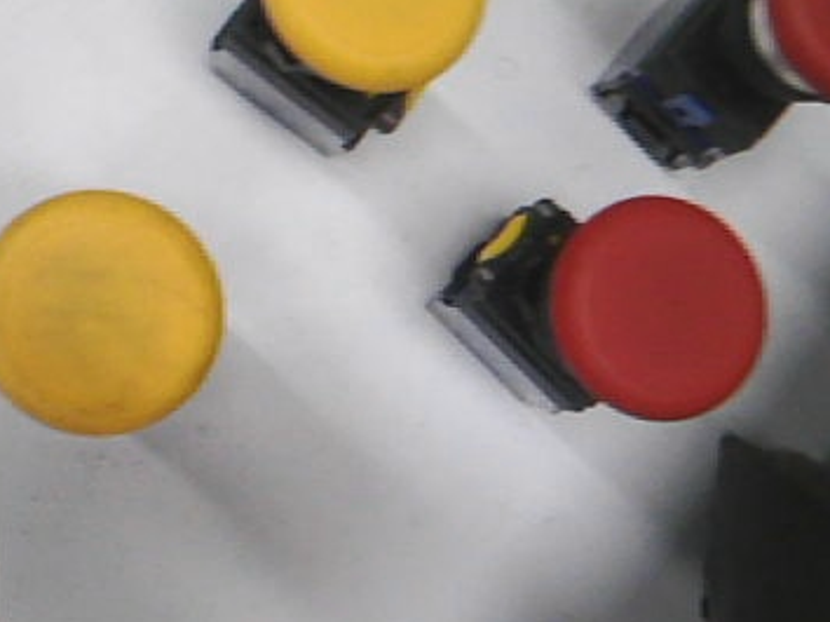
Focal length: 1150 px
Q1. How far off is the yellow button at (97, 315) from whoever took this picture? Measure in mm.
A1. 175 millimeters

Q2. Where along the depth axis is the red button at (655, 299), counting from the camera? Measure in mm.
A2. 194 millimeters

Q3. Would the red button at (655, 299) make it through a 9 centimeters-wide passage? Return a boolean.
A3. True

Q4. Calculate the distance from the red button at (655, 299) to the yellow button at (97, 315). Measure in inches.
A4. 3.6 inches

